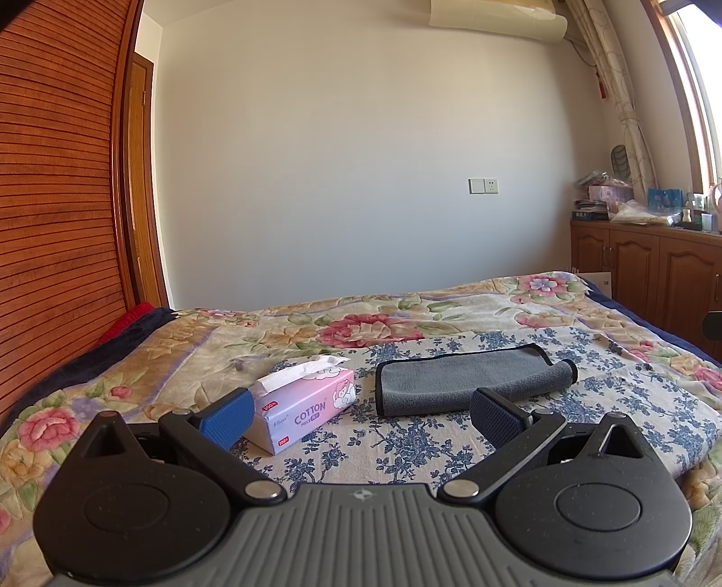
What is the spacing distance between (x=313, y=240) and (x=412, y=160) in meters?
0.704

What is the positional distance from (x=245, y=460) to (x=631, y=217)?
5.794 feet

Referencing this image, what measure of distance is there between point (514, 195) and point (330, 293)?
1.223m

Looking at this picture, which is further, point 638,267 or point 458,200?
point 458,200

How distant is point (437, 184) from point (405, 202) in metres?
0.205

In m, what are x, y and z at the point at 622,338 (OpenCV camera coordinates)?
(0.592, 0.059, 0.605)

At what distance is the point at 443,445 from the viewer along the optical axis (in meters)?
0.360

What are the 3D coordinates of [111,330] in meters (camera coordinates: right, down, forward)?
(-0.705, 0.050, 0.741)

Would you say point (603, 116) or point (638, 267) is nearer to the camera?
point (638, 267)

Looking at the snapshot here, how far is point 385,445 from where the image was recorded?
1.222 feet

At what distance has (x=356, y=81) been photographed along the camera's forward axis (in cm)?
156.3

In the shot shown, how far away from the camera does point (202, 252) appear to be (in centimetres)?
182.5

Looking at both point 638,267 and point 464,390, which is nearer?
point 464,390

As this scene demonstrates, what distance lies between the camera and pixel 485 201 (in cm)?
175.1

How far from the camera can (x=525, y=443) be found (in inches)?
2.82

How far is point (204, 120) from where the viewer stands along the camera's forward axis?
1598mm

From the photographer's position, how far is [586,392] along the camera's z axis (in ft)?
1.339
